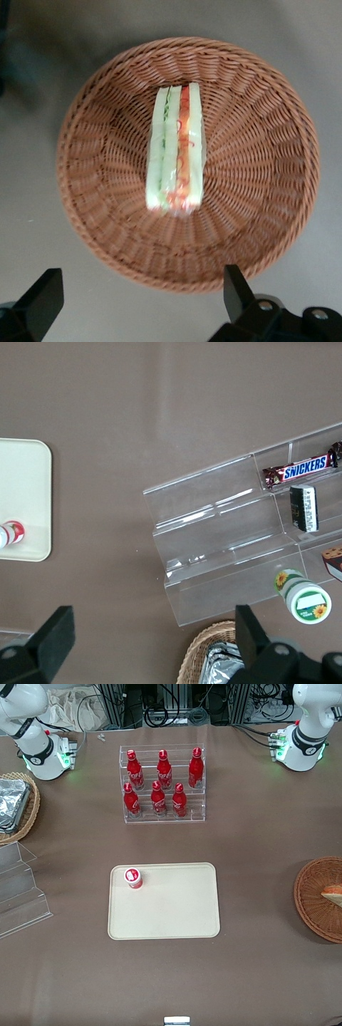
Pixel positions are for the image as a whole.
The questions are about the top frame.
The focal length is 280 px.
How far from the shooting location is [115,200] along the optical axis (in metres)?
0.362

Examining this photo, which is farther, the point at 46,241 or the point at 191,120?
the point at 46,241

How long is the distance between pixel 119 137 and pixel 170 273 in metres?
0.183

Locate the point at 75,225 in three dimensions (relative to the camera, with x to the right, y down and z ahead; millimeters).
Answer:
(-112, 64, 329)

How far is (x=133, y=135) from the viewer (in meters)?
0.342

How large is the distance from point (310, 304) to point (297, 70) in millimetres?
329

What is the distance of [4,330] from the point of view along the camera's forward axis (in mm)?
93

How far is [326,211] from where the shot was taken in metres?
0.362

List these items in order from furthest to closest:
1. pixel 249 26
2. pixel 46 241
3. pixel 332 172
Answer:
pixel 46 241 > pixel 332 172 > pixel 249 26

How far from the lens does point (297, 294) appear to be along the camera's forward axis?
0.391 m

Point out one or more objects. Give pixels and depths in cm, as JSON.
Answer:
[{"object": "sandwich", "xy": [175, 149], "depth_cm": 26.5}, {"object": "basket", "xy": [253, 142], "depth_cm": 33.8}]

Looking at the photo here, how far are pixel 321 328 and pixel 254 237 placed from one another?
0.266 m

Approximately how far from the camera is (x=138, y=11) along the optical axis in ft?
1.074

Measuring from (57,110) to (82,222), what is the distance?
0.146 meters

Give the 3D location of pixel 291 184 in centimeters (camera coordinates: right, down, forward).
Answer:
(14.4, 1.7, 32.2)

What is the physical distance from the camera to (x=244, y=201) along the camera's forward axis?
0.352m

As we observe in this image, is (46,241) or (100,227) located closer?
(100,227)

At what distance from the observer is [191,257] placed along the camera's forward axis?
36.2cm
